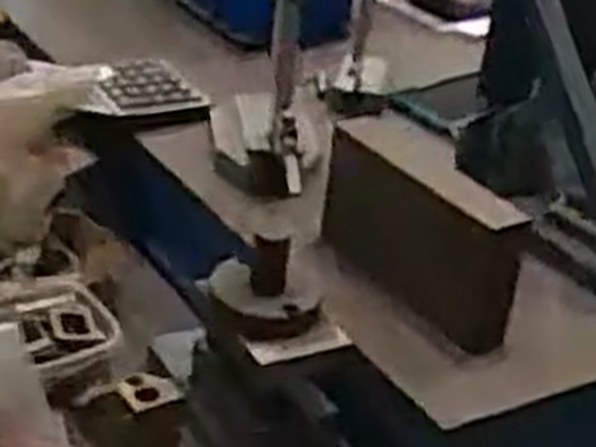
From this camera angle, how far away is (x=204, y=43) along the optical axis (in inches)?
62.47

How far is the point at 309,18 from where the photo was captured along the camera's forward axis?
1.561 m

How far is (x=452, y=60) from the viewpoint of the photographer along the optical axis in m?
1.512

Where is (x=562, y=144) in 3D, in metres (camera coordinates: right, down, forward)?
(0.240, -0.073, 1.160)

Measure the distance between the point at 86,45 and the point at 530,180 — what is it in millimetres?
681

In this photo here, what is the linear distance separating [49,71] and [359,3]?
41.3cm

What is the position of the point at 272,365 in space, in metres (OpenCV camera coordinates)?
(-0.020, 0.110, 0.974)

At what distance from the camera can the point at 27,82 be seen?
1.181m

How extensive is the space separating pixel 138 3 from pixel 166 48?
7.3cm

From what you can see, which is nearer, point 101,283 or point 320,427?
point 320,427

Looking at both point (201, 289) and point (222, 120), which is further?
point (222, 120)

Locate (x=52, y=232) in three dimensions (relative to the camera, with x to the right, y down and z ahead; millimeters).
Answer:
(-233, 9, 1168)

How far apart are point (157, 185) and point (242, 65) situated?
323 mm

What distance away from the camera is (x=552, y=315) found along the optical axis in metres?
1.066

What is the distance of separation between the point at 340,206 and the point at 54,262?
28.0 cm

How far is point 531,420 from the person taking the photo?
3.255ft

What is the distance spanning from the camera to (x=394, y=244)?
1.119 meters

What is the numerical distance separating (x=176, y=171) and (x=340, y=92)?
0.223 meters

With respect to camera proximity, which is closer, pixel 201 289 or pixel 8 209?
pixel 201 289

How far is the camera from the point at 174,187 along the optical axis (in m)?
1.248

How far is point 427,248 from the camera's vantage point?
43.57 inches
